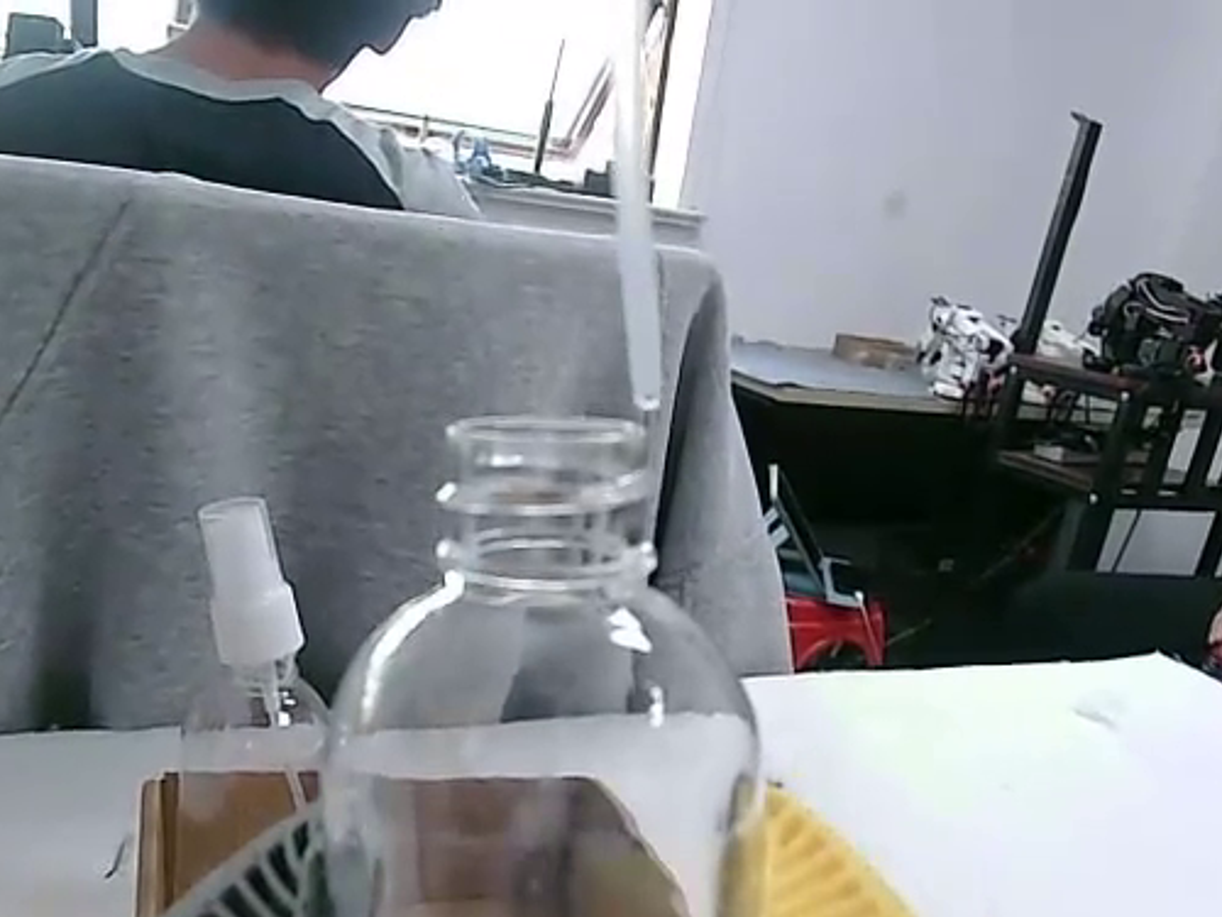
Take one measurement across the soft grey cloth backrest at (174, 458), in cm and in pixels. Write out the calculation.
Physical size: about 21.3 cm
Opposite edges: (174, 179), (174, 717)
Size in pixels = 717 - 179 = 538 px
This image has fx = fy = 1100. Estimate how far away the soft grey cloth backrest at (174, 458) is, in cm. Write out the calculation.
Distance from the camera = focal length * physical size / size in pixels = 1100 * 21.3 / 538 = 43.6 cm
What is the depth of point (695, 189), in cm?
208.5
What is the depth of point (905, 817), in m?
0.47
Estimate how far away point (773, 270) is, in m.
2.19
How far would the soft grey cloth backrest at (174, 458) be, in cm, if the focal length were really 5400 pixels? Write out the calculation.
Distance from the camera = focal length * physical size / size in pixels = 5400 * 21.3 / 538 = 213.8 cm
